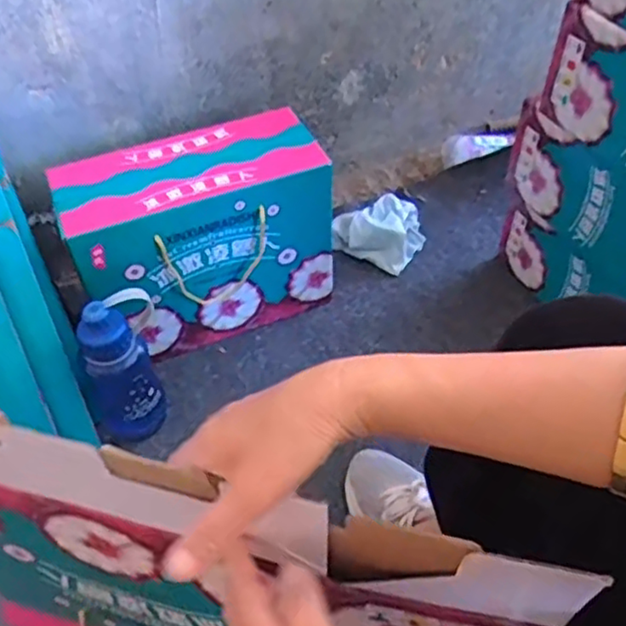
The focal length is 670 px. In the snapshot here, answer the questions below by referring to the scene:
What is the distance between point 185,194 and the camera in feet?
2.682

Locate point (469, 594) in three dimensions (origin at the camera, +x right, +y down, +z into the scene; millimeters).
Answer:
(85, 153, 363)

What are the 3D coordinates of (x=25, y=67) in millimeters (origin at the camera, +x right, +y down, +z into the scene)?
(-359, -306, 833)

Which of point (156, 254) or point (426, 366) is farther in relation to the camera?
point (156, 254)

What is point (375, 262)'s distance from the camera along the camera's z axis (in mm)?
1102

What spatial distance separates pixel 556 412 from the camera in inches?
12.08

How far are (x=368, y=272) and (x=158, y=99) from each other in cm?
41.6

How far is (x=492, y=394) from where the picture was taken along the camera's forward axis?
31.3 centimetres

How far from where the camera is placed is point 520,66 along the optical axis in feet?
4.140

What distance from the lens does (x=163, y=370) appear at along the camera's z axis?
0.962m

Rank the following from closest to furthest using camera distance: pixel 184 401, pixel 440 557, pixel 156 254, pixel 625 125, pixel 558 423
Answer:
1. pixel 558 423
2. pixel 440 557
3. pixel 625 125
4. pixel 156 254
5. pixel 184 401

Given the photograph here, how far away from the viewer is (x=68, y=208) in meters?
0.824

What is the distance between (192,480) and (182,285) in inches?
21.46

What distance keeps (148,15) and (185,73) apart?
9.8 centimetres

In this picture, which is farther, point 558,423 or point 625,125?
point 625,125

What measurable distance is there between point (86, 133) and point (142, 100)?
0.304 ft

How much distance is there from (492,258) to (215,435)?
84.2 centimetres

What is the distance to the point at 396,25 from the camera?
3.524ft

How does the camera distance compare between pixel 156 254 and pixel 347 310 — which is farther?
pixel 347 310

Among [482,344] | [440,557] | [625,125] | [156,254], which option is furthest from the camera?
[482,344]

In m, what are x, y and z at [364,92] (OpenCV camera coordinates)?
(0.087, -0.371, 1.125)

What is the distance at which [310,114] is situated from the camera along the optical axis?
109.0cm

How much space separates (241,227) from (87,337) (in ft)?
0.787
